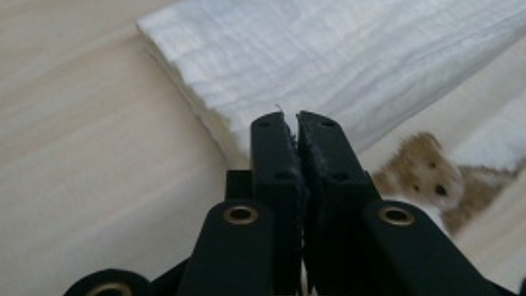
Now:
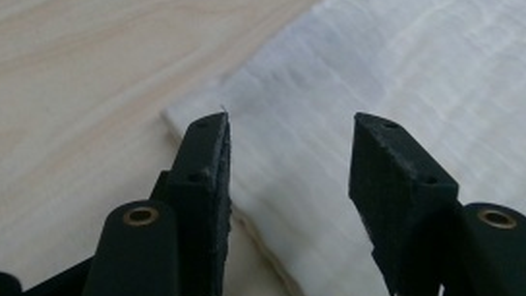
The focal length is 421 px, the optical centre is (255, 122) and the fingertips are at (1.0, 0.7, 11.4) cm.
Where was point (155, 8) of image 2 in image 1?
out of view
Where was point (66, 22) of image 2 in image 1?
out of view
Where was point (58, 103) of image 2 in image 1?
[70, 32]
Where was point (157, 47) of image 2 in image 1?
[151, 0]
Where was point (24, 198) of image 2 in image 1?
[36, 92]
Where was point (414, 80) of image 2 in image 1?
[325, 10]
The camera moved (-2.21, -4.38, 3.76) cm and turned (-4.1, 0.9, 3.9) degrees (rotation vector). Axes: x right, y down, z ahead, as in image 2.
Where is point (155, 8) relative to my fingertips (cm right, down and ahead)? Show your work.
Match in image 1: out of view, so can't triangulate
Depth ≈ 18.1 cm
Right of the camera = (x - centre x) · depth / focal length = (155 - 255) · 18.1 / 421 = -4.3 cm
Down from the camera = (y - centre y) · depth / focal length = (8 - 122) · 18.1 / 421 = -4.9 cm
Offset = (right, down, depth) - fingertips = (-4.3, -4.9, 18.1) - (1.0, 0.7, 11.4) = (-5.3, -5.6, 6.7) cm
Between the fingers? no
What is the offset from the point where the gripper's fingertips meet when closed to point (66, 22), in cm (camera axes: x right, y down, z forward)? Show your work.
Match in image 1: out of view, so can't triangulate
Depth ≈ 17.4 cm
Right of the camera = (x - centre x) · depth / focal length = (66 - 255) · 17.4 / 421 = -7.8 cm
Down from the camera = (y - centre y) · depth / focal length = (22 - 122) · 17.4 / 421 = -4.1 cm
Offset = (right, down, depth) - fingertips = (-7.8, -4.1, 17.4) - (1.0, 0.7, 11.4) = (-8.8, -4.8, 6.0) cm
Between the fingers? no
